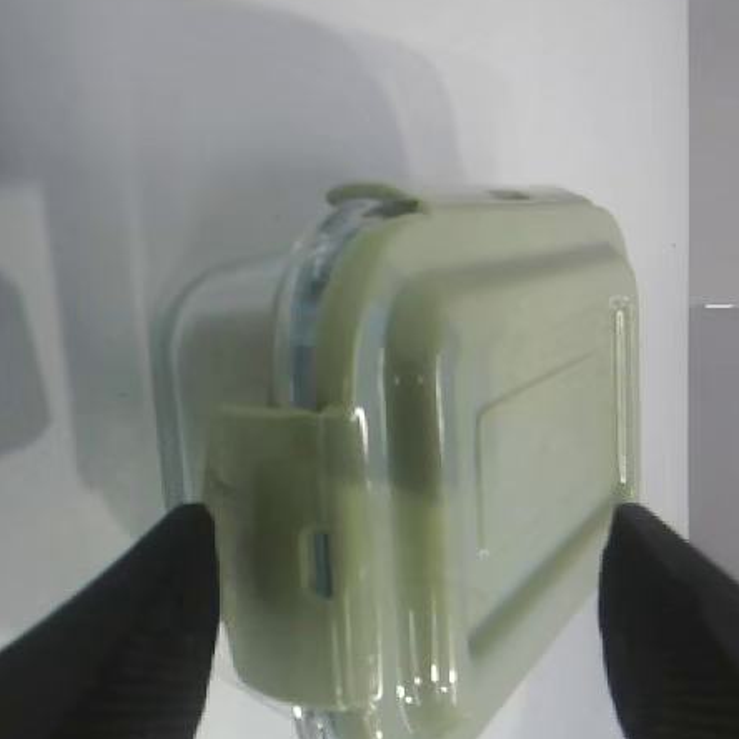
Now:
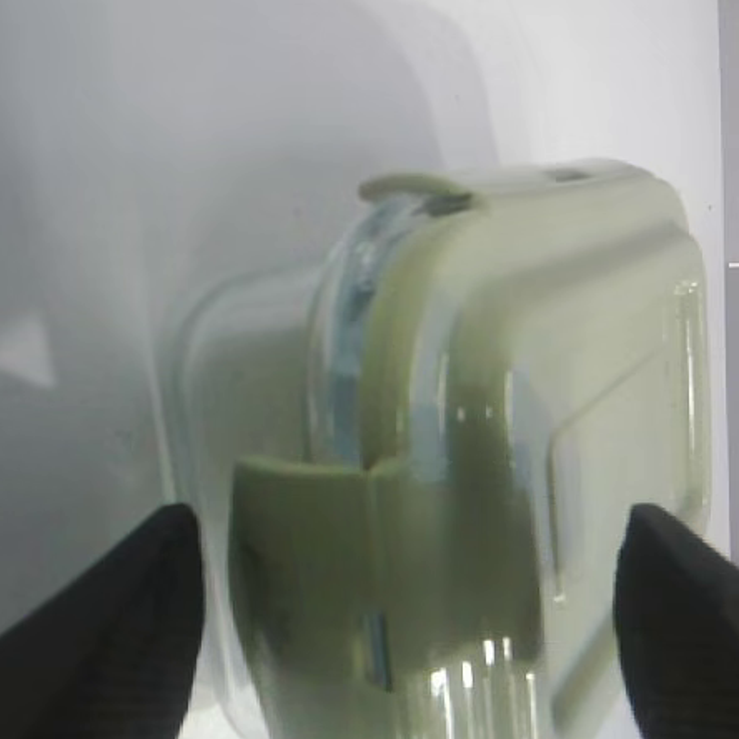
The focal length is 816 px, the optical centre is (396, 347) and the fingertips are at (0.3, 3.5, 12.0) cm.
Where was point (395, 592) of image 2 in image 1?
[334, 512]
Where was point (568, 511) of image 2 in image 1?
[491, 474]
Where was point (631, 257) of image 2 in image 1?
[561, 265]
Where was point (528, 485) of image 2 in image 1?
[453, 443]
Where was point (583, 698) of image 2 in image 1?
[500, 640]
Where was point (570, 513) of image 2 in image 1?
[493, 475]
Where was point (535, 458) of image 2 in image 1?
[462, 425]
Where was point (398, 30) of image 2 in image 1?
[376, 64]
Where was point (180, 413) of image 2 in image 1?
[168, 378]
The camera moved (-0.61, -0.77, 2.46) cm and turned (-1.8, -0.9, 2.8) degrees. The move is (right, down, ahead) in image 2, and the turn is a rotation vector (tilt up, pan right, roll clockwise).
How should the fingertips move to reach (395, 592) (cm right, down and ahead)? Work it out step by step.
Same point in image 1: (334, 512)
Lens distortion: small
With the camera's turn undone = (334, 512) rotated by (1.8, 0.9, -2.8) degrees = (355, 488)
Disparity in y = 488 - 592 = -104 px
Pixels from centre = 488 - 347 = 141 px
Depth = (focal length · move down - pixels from centre · move ahead) / disparity = (816 · (-0.77) - 141 · 2.46) / (-104) = (-628.32 - 346.86) / (-104) = -975.18 / (-104) = 9.4 cm
Right of the camera = (x - centre x) · depth / focal length = (395 - 396) · 9.4 / 816 = 0.0 cm
Down from the camera = (y - centre y) · depth / focal length = (592 - 347) · 9.4 / 816 = 2.8 cm
Offset = (right, down, depth) - fingertips = (0.0, 2.8, 9.4) - (0.3, 3.5, 12.0) = (-0.3, -0.7, -2.6) cm
Between the fingers? maybe
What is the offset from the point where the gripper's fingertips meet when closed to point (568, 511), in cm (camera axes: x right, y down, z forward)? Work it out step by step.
Same point in image 1: (491, 474)
Lens distortion: small
With the camera's turn undone = (491, 474) rotated by (1.8, 0.9, -2.8) degrees = (509, 443)
Disparity in y = 443 - 511 = -68 px
Pixels from centre = 443 - 347 = 96 px
Depth = (focal length · move down - pixels from centre · move ahead) / disparity = (816 · (-0.77) - 96 · 2.46) / (-68) = (-628.32 - 236.16) / (-68) = -864.48 / (-68) = 12.7 cm
Right of the camera = (x - centre x) · depth / focal length = (568 - 396) · 12.7 / 816 = 2.7 cm
Down from the camera = (y - centre y) · depth / focal length = (511 - 347) · 12.7 / 816 = 2.6 cm
Offset = (right, down, depth) - fingertips = (2.7, 2.6, 12.7) - (0.3, 3.5, 12.0) = (2.4, -0.9, 0.7) cm
Between the fingers? maybe
